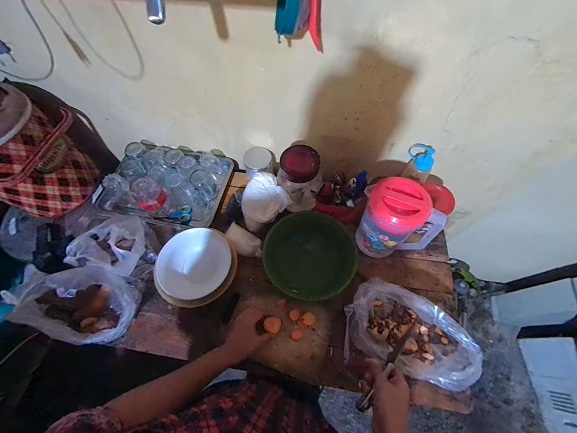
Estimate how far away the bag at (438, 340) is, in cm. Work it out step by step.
Edges: (345, 315), (483, 356)
Real span ≈ 33.3 cm
Span in the image = √((483 - 345)² + (356 - 315)²) = 144 px
Focal length ≈ 250 px
Depth = focal length × real span / span in the image = 250 × 33.3 / 144 = 57.8 cm
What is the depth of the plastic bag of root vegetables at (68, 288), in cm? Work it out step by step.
Edges: (0, 295), (140, 295)
Real span ≈ 33.8 cm
Span in the image = 140 - 0 = 140 px
Depth = focal length × real span / span in the image = 250 × 33.8 / 140 = 60.4 cm
